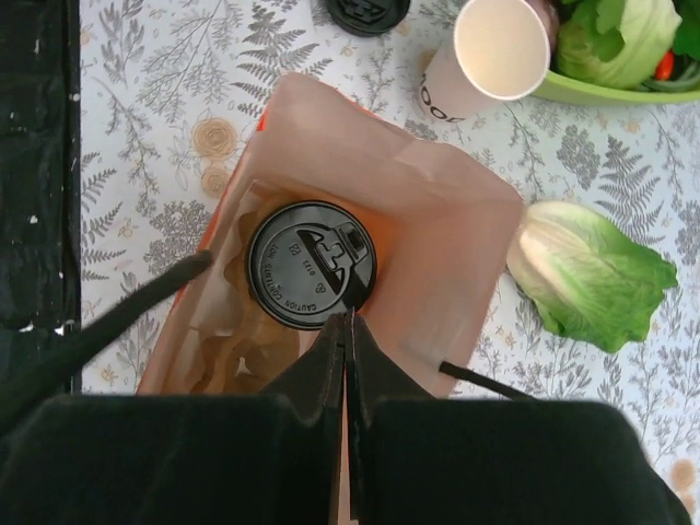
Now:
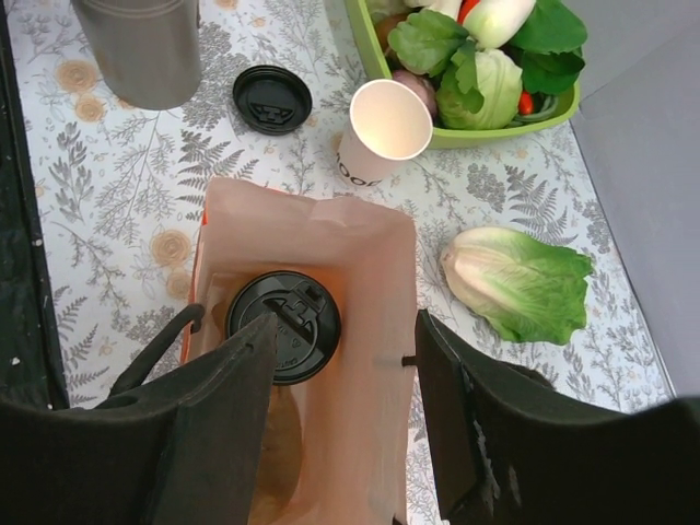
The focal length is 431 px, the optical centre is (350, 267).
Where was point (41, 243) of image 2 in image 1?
[78, 98]
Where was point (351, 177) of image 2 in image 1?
[432, 107]
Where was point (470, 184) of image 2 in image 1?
[563, 148]
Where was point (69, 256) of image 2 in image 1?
[105, 121]
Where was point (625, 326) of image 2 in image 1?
[681, 349]
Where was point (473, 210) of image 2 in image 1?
[556, 179]
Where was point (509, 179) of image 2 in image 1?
[608, 154]
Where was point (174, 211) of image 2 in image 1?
[226, 98]
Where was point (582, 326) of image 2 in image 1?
[639, 340]
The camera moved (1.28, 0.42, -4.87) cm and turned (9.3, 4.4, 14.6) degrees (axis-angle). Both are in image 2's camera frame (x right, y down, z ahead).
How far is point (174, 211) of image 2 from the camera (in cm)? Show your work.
Same point in image 1: (226, 98)
Lens distortion: small
Without the rotation = (226, 98) rotated by (-9.3, -4.4, -14.6) degrees = (166, 210)
Parallax in x = 166 − 174 = -8 px, too small to triangulate
Depth by eye ≈ 45.8 cm
